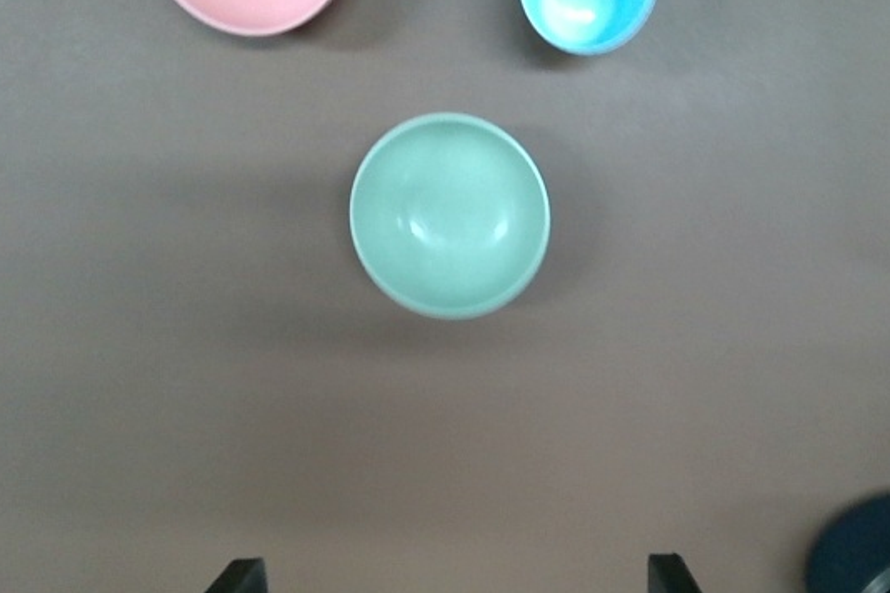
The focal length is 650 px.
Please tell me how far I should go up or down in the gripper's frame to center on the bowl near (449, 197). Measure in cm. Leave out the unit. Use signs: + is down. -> -12.0
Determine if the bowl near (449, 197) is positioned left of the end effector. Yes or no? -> yes
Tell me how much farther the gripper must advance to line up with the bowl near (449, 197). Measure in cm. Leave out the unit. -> 32.8
